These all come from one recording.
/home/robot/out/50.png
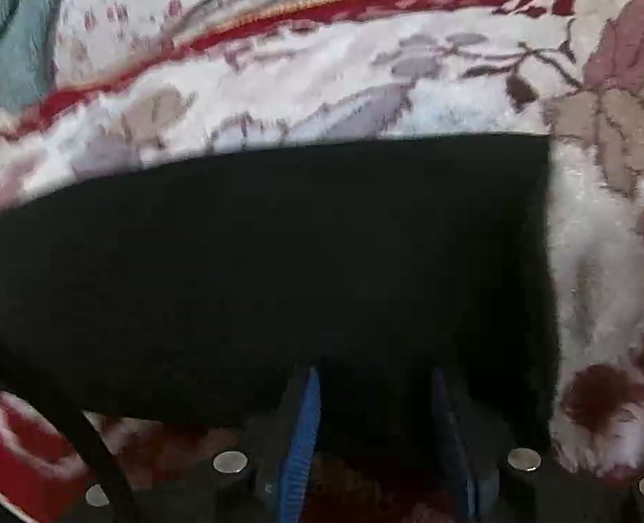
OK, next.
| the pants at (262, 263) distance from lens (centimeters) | 15 |
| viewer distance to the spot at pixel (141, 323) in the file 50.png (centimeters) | 16 |
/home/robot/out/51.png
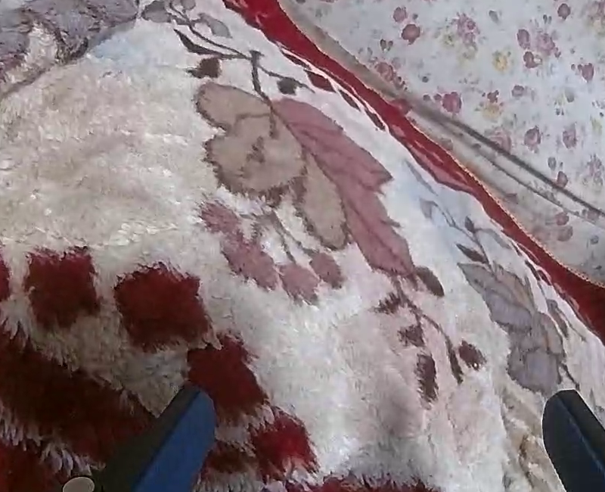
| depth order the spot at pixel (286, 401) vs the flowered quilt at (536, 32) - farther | flowered quilt at (536, 32) |
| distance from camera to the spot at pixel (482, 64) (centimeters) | 48 |
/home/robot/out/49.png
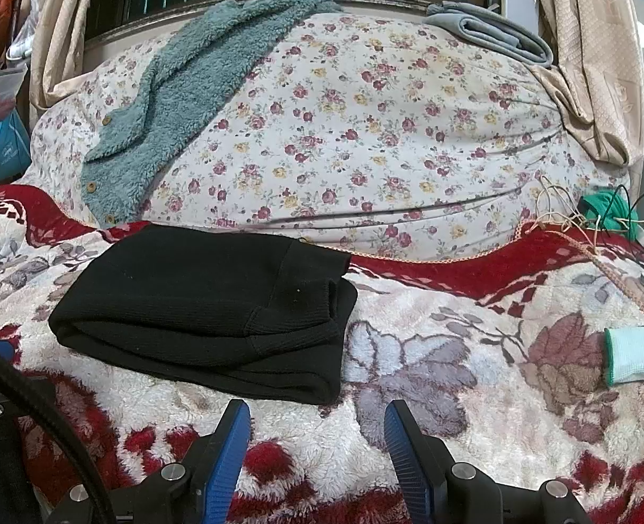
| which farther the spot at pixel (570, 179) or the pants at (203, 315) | spot at pixel (570, 179) |
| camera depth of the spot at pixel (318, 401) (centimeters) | 19 |
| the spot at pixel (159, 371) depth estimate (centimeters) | 20 |
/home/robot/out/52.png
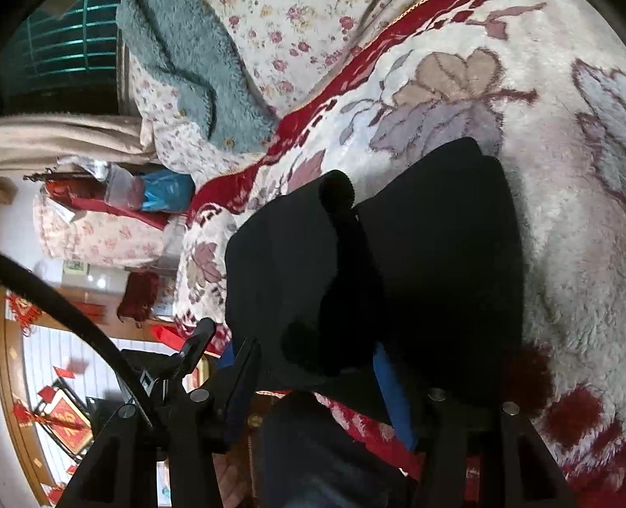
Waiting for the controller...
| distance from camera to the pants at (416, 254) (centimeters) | 11 |
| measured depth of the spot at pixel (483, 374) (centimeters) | 8 |
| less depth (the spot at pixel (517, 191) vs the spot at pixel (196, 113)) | spot at pixel (517, 191) |
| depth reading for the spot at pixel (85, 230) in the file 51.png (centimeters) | 14 |
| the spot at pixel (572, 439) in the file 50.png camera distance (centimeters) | 10 |
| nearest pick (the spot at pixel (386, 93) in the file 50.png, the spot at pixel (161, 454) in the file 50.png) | spot at pixel (161, 454) in the file 50.png |
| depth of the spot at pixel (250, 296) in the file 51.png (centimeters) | 17 |
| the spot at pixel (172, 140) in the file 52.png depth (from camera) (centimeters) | 76 |
